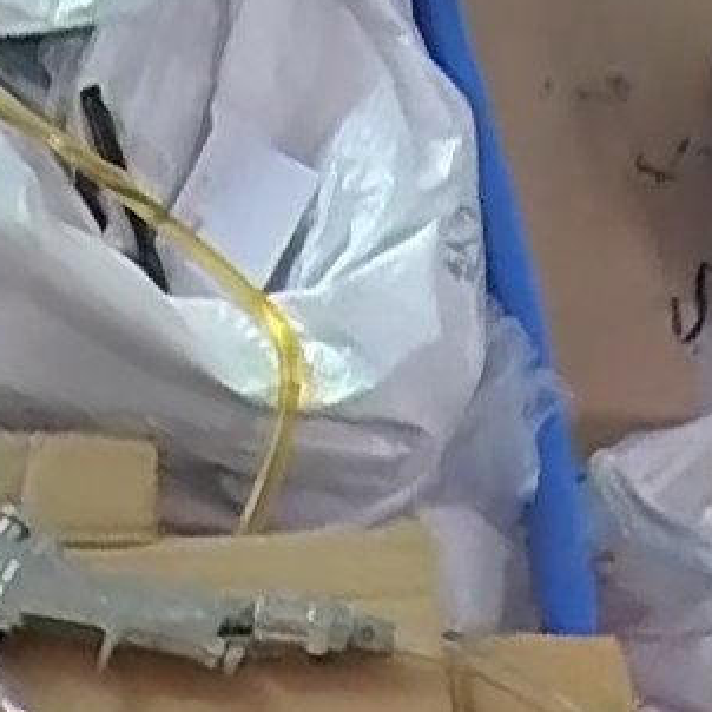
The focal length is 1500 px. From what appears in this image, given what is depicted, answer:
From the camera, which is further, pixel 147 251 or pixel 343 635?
pixel 147 251

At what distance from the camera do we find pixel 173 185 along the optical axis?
79.5cm

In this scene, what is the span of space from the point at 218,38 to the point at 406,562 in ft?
1.076

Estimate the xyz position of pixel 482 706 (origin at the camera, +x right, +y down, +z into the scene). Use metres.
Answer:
(0.047, 0.129, 0.552)

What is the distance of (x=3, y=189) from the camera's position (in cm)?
67.6

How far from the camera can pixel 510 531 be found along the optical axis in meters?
0.913

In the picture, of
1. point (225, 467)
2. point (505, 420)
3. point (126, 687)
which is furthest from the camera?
point (505, 420)

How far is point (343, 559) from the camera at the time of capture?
0.615m

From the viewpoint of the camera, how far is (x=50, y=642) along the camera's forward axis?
0.549 meters

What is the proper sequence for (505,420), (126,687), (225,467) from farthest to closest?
(505,420) → (225,467) → (126,687)

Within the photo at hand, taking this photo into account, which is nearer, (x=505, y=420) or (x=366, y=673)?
(x=366, y=673)

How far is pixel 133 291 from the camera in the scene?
27.65 inches

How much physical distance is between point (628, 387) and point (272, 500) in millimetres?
936

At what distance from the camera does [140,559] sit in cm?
58.5

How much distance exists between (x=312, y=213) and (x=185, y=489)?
15.5cm

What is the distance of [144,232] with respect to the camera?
30.34 inches

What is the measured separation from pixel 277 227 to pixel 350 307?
11.4cm

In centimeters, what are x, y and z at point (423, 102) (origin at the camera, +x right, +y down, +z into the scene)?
(3.5, -13.4, 81.3)

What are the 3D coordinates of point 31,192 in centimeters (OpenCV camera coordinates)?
(-14.6, -7.4, 67.9)

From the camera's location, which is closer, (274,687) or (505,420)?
(274,687)

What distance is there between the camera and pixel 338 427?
2.395 feet

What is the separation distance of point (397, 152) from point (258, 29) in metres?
0.106

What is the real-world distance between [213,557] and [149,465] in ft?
0.216
